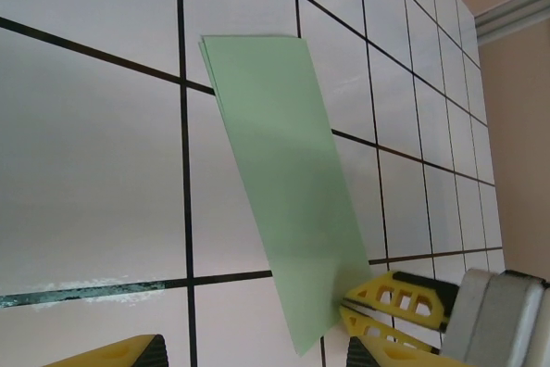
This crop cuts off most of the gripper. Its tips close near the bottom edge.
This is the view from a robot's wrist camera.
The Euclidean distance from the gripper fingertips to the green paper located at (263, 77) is 18.2 cm.
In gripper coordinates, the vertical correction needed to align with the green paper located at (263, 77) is 5.0 cm up.
